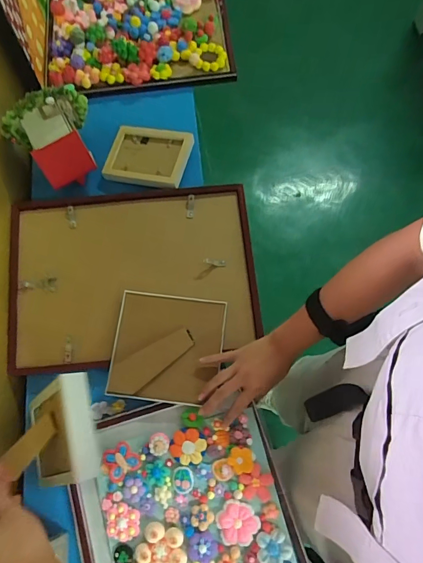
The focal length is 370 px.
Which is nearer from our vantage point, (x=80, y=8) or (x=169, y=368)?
(x=169, y=368)

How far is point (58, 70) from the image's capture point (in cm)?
80.2

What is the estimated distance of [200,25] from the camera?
84.3 centimetres

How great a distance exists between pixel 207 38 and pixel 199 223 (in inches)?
16.71

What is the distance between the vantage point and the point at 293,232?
1544 millimetres

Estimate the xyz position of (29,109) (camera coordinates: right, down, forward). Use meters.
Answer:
(-0.302, -0.281, 0.639)

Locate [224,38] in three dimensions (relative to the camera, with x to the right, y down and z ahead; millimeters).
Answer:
(25, -494, 831)

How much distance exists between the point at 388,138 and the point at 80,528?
1839 millimetres

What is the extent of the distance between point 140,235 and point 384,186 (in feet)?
4.269

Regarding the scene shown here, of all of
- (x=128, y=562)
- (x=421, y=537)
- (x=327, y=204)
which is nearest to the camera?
(x=421, y=537)

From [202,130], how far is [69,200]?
1.212 metres

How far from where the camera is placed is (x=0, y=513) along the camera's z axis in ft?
1.152

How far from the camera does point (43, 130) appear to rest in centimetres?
66.7

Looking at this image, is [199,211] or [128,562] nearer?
[128,562]

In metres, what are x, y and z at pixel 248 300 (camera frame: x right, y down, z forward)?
(0.060, 0.034, 0.627)

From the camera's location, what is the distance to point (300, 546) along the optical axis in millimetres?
503

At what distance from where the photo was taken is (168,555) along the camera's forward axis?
1.592 feet

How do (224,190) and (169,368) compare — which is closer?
(169,368)

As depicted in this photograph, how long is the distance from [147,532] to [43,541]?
0.201 metres

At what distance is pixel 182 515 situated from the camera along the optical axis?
517 millimetres

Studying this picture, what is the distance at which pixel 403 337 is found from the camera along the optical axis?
0.956 ft

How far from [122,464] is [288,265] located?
1111 mm

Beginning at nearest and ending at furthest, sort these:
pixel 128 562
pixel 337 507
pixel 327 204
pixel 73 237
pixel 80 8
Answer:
pixel 337 507 < pixel 128 562 < pixel 73 237 < pixel 80 8 < pixel 327 204
